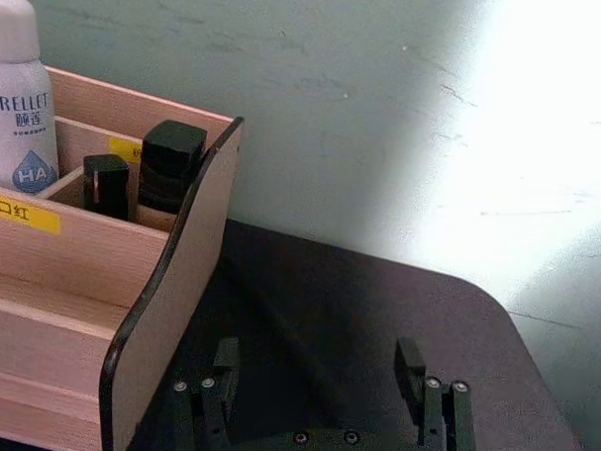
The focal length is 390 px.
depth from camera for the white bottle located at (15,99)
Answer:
~19.6 centimeters
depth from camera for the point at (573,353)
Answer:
~50.9 centimeters
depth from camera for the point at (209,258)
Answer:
~30.7 centimeters
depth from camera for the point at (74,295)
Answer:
~23.3 centimeters
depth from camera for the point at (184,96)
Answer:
~36.7 centimeters
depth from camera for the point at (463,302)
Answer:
~41.0 centimeters
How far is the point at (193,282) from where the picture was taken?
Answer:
~26.9 centimeters
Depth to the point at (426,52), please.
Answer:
~33.1 centimeters
